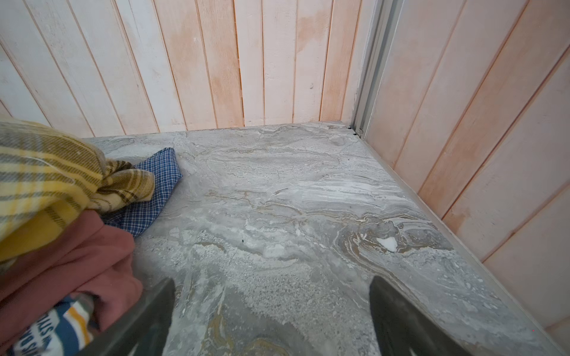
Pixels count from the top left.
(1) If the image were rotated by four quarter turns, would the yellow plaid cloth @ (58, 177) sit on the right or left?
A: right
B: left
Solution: B
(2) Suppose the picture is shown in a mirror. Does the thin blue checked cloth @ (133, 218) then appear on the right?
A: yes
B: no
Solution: A
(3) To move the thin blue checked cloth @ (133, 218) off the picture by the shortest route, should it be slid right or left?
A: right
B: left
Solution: B
